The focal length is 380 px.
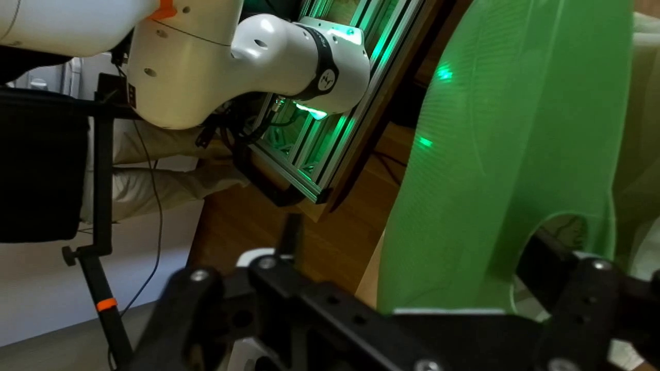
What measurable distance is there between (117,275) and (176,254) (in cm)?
34.6

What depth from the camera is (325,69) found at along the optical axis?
61.5cm

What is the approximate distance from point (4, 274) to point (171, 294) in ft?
6.991

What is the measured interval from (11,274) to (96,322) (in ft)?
2.114

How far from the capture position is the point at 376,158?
5.346 feet

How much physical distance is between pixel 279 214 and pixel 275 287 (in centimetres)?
193.5

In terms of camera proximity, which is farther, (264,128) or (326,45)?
(264,128)

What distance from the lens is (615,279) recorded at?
0.109 metres

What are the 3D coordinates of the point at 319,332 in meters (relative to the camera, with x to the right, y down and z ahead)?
(-0.003, 0.033, 0.087)

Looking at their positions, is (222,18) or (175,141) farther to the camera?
(175,141)

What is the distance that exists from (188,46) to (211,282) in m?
0.409

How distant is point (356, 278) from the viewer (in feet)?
5.737

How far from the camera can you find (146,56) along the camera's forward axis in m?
0.442

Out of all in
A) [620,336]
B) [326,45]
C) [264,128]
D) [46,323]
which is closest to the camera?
[620,336]

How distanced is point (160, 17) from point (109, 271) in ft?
6.781

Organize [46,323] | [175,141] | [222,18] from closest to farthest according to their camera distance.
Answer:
1. [222,18]
2. [175,141]
3. [46,323]

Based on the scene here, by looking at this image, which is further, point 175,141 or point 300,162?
point 175,141

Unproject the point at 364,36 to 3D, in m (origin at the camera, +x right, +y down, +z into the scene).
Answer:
(0.059, -0.282, 0.708)

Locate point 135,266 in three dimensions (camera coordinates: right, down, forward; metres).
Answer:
(-1.147, 0.464, 2.206)

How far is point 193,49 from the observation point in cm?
44.6

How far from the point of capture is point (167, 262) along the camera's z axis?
2.377 metres

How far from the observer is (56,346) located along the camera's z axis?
78.89 inches

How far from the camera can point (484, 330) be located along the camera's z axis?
90 millimetres
